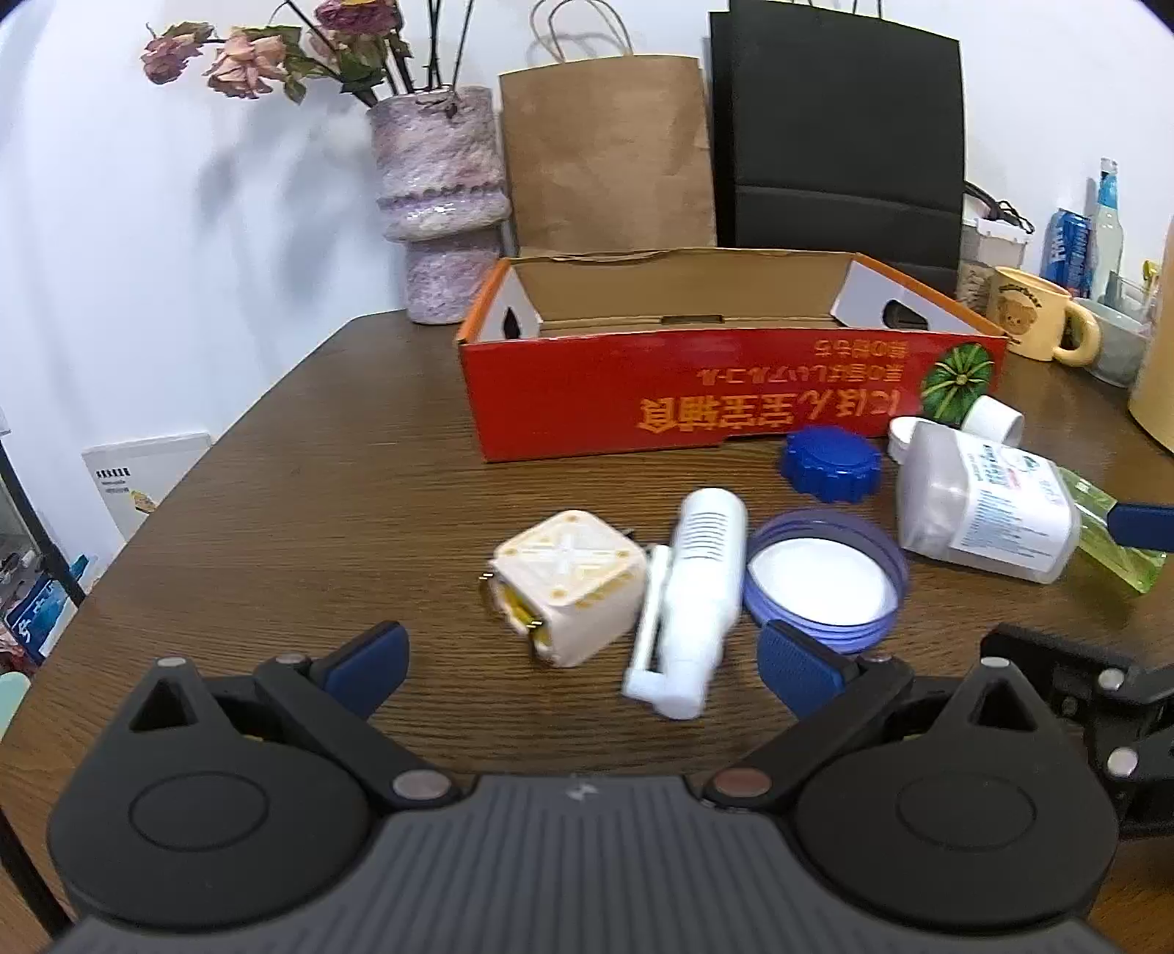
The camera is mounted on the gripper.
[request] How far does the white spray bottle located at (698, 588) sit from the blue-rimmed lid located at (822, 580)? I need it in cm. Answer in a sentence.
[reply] A string stretched from the blue-rimmed lid located at (822, 580) to the white spray bottle located at (698, 588) would measure 6.2cm.
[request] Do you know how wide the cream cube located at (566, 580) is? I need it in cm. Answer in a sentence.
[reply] Width-wise, the cream cube located at (566, 580) comes in at 5.3cm.
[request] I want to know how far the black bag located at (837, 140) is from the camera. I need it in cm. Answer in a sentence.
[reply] Along the camera's viewing axis, the black bag located at (837, 140) is 40.4cm out.
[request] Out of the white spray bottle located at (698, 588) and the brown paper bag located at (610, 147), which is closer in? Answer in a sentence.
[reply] From the camera's viewpoint, the closer of the white spray bottle located at (698, 588) and the brown paper bag located at (610, 147) is the white spray bottle.
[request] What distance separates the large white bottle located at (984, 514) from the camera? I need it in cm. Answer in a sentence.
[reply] Relative to the camera, the large white bottle located at (984, 514) sits at a depth of 18.2cm.
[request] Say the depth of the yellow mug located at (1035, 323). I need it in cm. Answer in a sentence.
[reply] The yellow mug located at (1035, 323) sits 39.7cm from the camera.
